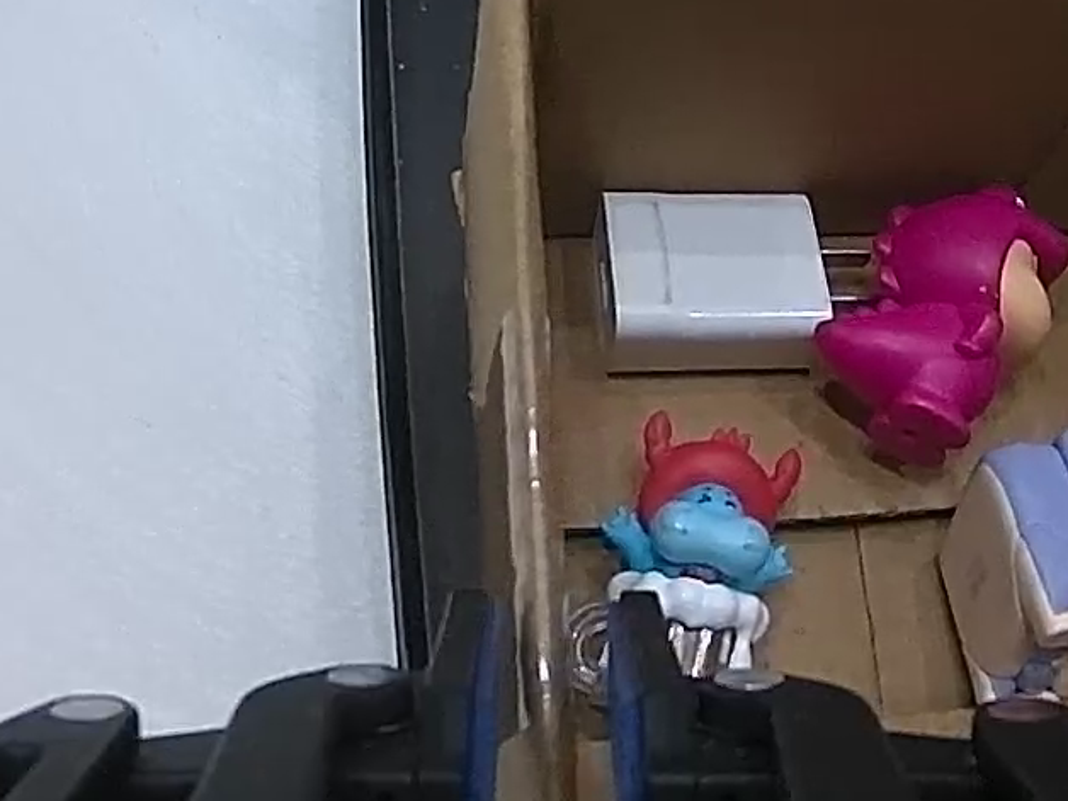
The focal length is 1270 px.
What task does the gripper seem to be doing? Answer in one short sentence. It seems to be reaching down at the edge of a cardboard box, perhaps to grip its wall or pick up something inside.
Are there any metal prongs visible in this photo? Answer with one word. Yes
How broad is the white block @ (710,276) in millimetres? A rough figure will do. 47 millimeters
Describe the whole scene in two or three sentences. An open cardboard box holds a white plug adapter, a magenta toy figure, a small figure with a red top and blue face, and a partly visible pale blue and cream object. To the left is a plain white surface with a black edge. The dark jaws of a gripper with blue inner pads reach in from the bottom, on either side of the box's wall.
